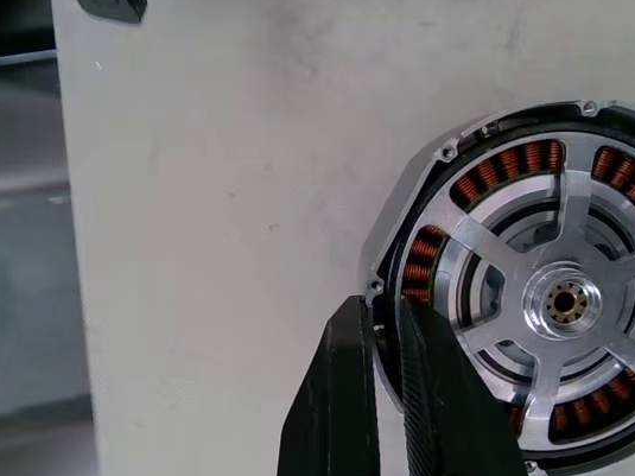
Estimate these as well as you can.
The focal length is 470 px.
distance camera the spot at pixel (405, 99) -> about 6 in
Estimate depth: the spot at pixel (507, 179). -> about 4 in
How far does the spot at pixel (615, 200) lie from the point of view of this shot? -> about 4 in
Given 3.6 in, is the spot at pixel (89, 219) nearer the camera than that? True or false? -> false
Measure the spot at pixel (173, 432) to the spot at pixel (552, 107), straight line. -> about 6 in
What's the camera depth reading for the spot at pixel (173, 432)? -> about 6 in
